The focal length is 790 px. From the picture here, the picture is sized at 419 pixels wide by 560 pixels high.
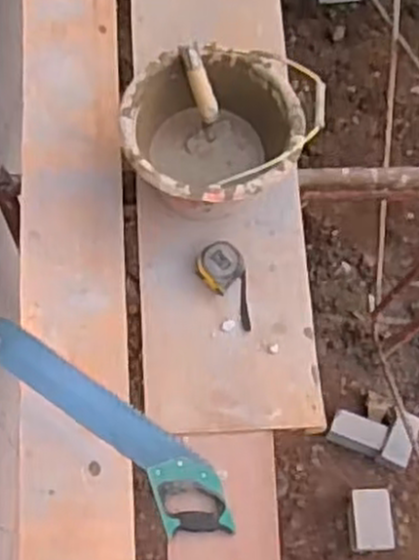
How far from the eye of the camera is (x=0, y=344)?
3.975ft

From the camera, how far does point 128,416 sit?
1.214 metres

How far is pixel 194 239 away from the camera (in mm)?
1317

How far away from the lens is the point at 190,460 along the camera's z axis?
1217 millimetres

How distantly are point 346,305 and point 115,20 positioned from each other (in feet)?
5.193

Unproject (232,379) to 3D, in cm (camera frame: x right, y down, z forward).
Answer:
(3.7, 16.1, 127.3)

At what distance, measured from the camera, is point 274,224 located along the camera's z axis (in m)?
1.358

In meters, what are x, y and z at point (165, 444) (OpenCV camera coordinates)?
(-0.069, 0.257, 1.217)

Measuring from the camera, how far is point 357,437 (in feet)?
8.488

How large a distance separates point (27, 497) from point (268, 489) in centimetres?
36.9

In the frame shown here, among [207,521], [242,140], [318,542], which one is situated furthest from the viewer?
[318,542]

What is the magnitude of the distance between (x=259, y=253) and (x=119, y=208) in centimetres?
25.1

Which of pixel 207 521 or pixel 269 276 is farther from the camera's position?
pixel 269 276

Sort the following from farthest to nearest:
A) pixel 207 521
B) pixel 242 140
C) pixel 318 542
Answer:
pixel 318 542
pixel 242 140
pixel 207 521

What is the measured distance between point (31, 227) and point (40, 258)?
56mm

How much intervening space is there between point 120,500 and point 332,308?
1.704m

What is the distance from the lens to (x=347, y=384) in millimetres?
2735

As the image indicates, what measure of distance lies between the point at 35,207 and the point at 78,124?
0.173m

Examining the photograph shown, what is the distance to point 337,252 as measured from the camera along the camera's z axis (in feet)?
9.304

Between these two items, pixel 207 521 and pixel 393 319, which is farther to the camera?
pixel 393 319

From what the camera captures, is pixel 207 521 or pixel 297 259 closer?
pixel 207 521

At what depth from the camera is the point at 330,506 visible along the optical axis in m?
2.536

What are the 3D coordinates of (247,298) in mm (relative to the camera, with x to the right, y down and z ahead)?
(64, 30, 1304)
